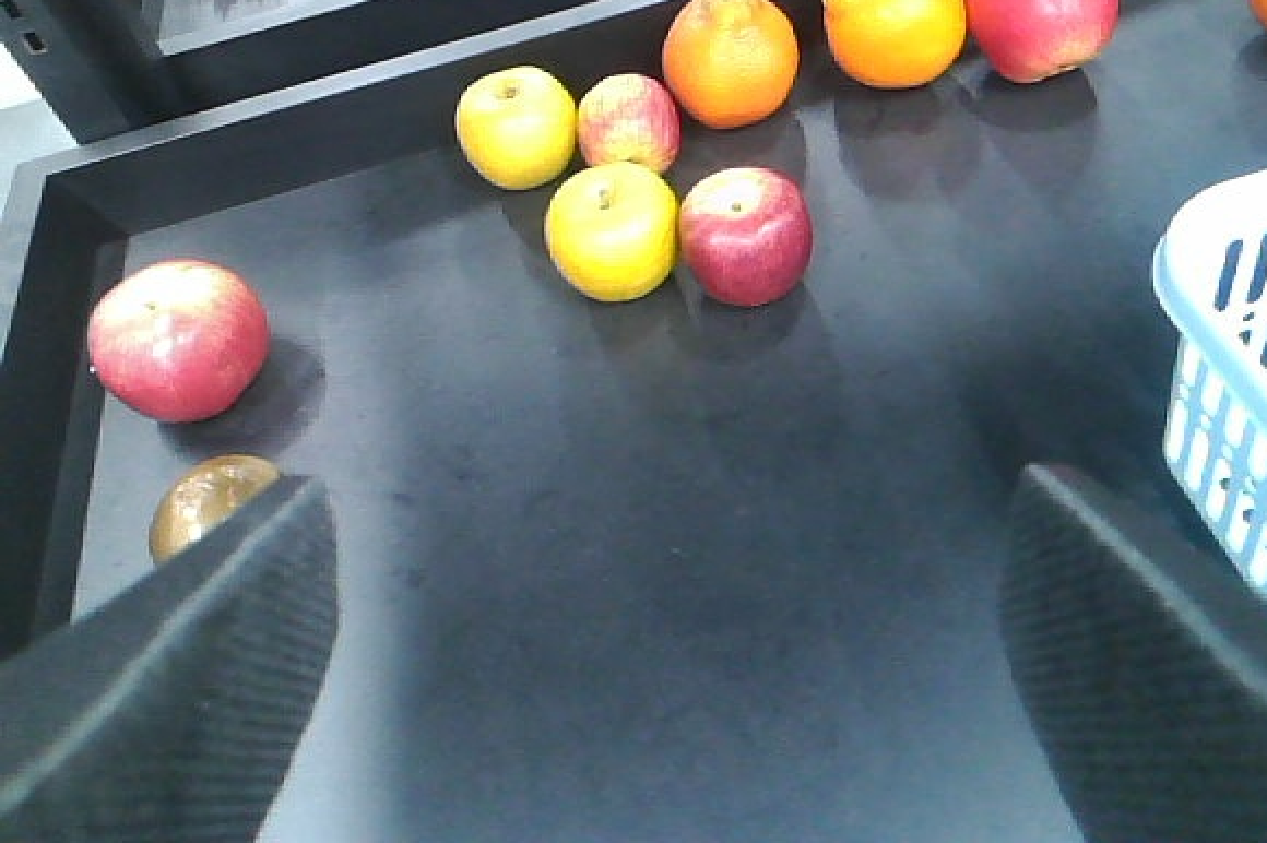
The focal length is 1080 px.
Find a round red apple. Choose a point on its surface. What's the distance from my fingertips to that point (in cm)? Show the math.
Where the fingertips would meet: at (674, 542), depth ≈ 12.0 cm
Round red apple: at (178, 335), depth ≈ 60.0 cm
Ahead = object depth - fingertip depth = 60.0 - 12.0 = 48.0 cm
Right of the fingertips ≈ -27.2 cm
Down from the fingertips ≈ 0.5 cm
Total distance = √(ahead² + right² + down²) = √(48.0² + (-27.2)² + 0.5²) = 55.2 cm
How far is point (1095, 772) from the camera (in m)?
0.101
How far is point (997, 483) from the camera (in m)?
0.542
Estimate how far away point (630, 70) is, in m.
0.793
